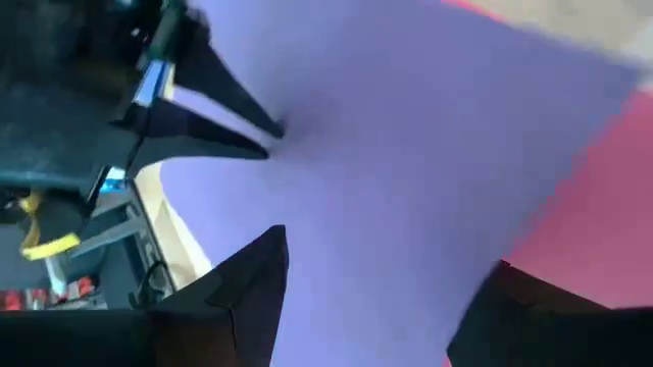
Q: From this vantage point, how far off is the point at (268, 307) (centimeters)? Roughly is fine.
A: about 8 cm
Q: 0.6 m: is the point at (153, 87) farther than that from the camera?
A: no
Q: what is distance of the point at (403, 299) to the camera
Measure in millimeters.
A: about 148 mm
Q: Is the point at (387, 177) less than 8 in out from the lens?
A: yes
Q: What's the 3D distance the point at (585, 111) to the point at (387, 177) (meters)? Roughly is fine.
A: about 0.07 m
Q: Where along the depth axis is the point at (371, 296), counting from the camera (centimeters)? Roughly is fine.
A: about 16 cm
